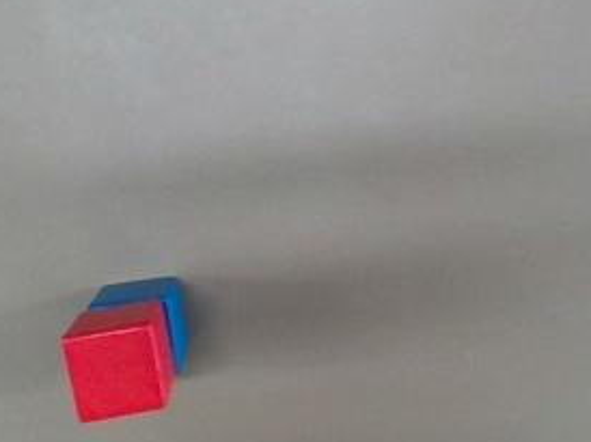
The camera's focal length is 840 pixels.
- Which one is more in the foreground, the blue cube at (x=145, y=289) or the red block at (x=117, y=348)?
- the red block
- What's the grasp width for the red block at (x=117, y=348)?
- about 54 millimetres
